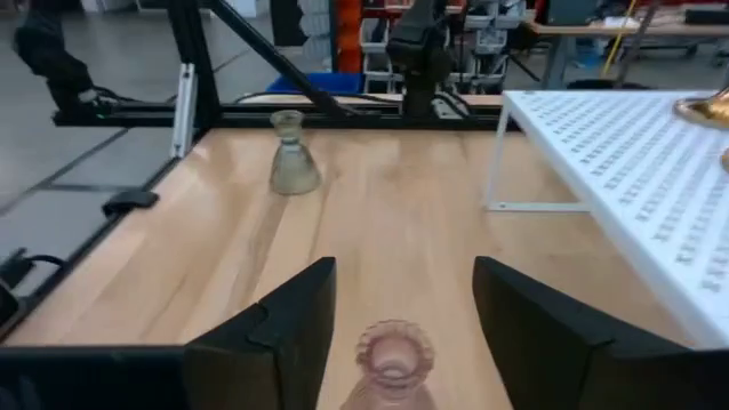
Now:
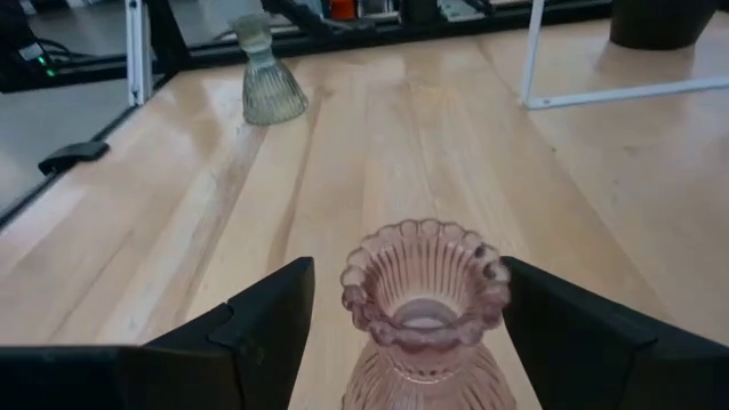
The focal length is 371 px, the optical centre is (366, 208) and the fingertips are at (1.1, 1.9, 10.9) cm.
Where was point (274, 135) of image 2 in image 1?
[293, 206]
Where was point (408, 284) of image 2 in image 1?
[387, 352]
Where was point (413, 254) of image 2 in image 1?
[391, 337]
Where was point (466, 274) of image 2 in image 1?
[416, 351]
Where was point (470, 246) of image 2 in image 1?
[418, 337]
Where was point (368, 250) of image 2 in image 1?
[370, 334]
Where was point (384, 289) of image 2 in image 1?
[375, 354]
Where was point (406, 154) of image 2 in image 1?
[393, 240]
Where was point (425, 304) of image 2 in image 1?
[394, 363]
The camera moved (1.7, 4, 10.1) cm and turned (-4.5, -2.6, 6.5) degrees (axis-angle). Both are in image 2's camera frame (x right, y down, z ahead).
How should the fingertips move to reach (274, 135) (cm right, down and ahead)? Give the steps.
In image 1: (293, 206)
Lens distortion: small
With the camera's turn undone = (293, 206) rotated by (4.5, 2.6, -6.5) degrees = (309, 184)
Shift in y = 184 - 135 = 49 px
Pixels from centre = 184 - 208 = -24 px
Depth = (focal length × move down - pixels from centre × move ahead) / shift = (371 × 4 - (-24) × 10.1) / 49 = (1484 - (-242.4)) / 49 = 1726.4 / 49 = 35.2 cm
Right of the camera = (x - centre x) × depth / focal length = (274 - 366) × 35.2 / 371 = -8.7 cm
Down from the camera = (y - centre y) × depth / focal length = (135 - 208) × 35.2 / 371 = -6.9 cm
Offset = (right, down, depth) - fingertips = (-8.7, -6.9, 35.2) - (1.1, 1.9, 10.9) = (-9.8, -8.8, 24.3) cm
If I closed now, would that point be between the fingertips? no
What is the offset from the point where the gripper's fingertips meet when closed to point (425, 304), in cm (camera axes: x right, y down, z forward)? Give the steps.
In image 1: (394, 363)
Lens distortion: small, but there's too little parallax to triangulate reliably
Estimated depth ≈ 10.0 cm
Right of the camera = (x - centre x) × depth / focal length = (425 - 366) × 10.0 / 371 = 1.6 cm
Down from the camera = (y - centre y) × depth / focal length = (304 - 208) × 10.0 / 371 = 2.6 cm
Offset = (right, down, depth) - fingertips = (1.6, 2.6, 10.0) - (1.1, 1.9, 10.9) = (0.5, 0.7, -0.9) cm
If I closed now, would that point be between the fingertips? yes
